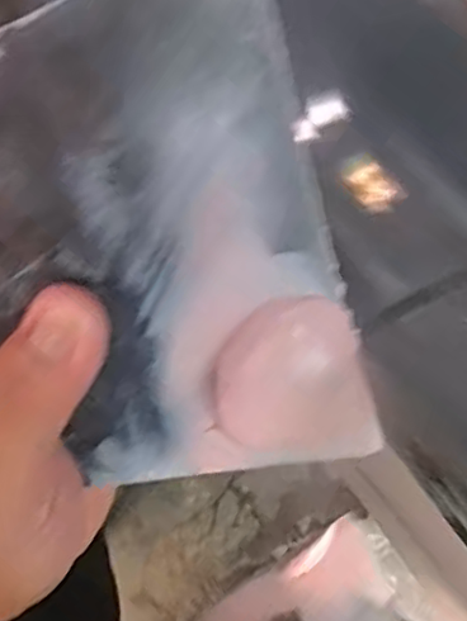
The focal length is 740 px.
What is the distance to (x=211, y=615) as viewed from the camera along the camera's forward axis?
0.400 metres

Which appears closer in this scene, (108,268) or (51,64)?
(51,64)

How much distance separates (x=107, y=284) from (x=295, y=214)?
0.047m

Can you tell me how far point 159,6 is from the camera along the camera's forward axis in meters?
0.131

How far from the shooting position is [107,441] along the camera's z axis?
0.696 feet

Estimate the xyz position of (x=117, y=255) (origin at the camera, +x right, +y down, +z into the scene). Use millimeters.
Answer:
(-27, -13, 167)

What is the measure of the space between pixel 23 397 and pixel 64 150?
6.0 cm

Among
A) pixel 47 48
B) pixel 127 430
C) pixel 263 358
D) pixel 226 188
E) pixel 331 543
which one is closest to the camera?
pixel 47 48

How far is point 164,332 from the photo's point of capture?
0.184m

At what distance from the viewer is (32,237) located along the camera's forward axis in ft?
0.538

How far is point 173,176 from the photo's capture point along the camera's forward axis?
15.4cm

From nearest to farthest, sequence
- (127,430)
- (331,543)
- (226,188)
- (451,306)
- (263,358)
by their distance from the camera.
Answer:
(226,188) < (263,358) < (127,430) < (331,543) < (451,306)

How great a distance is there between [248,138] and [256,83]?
0.46 inches

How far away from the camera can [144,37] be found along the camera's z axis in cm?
13.4

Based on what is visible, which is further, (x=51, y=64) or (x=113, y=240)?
(x=113, y=240)

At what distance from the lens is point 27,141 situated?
14.8 centimetres

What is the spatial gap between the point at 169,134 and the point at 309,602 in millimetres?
281

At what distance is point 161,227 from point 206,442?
0.239 ft

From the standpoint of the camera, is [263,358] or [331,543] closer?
[263,358]

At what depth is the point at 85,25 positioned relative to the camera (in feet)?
0.436

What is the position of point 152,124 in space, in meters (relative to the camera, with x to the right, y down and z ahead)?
(-0.016, -0.037, 0.146)

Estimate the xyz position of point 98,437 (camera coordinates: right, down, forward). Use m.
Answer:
(-0.039, 0.037, 0.211)

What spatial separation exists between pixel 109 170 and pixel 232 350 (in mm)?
56
